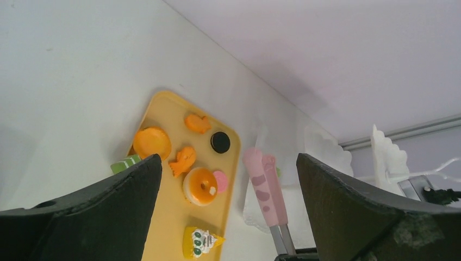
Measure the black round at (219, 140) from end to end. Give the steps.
Actual size ~ 4.6 cm
Edges: (217, 132), (223, 152)
Size in pixels = sqrt((223 - 217)**2 + (152 - 132)**2) = 21 px
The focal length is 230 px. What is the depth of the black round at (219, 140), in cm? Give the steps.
Distance = focal length * actual size / size in pixels = 230 * 4.6 / 21 = 50.4 cm
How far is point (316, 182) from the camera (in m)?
0.12
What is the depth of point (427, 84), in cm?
59.9
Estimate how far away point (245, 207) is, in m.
0.50
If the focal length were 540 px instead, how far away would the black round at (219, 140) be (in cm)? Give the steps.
Distance = focal length * actual size / size in pixels = 540 * 4.6 / 21 = 118.3 cm
